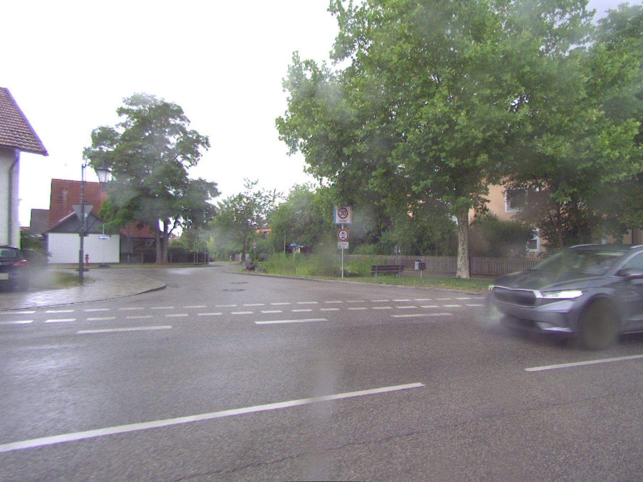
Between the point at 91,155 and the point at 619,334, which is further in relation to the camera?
the point at 91,155

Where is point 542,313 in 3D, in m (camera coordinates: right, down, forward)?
(3.72, 1.17, 6.59)

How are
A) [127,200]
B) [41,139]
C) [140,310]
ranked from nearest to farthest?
[140,310], [41,139], [127,200]

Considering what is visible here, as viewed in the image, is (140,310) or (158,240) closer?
(140,310)

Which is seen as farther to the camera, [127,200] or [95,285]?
[127,200]

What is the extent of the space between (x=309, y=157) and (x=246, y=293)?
6213 mm

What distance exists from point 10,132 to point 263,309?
1473cm

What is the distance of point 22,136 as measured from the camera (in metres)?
16.6

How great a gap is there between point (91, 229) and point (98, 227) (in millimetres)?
535

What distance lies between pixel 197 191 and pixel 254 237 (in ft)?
67.4

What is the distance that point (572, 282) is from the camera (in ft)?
20.9

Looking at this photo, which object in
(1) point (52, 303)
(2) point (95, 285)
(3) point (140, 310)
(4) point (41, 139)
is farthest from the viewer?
(4) point (41, 139)

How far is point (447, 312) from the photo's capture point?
8.79 meters

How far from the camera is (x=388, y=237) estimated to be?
29.1 meters

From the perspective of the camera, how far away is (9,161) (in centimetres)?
1622

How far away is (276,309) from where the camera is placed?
29.0 feet

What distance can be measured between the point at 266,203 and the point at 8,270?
33.5 m

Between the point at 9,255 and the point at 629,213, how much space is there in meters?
21.8

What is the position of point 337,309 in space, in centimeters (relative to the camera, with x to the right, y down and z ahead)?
(37, 148, 889)

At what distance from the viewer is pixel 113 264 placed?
111 ft

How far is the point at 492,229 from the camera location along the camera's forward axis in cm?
2221

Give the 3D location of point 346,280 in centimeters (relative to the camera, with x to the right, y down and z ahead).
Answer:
(110, 166, 1726)

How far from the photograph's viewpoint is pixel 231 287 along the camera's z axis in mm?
13446
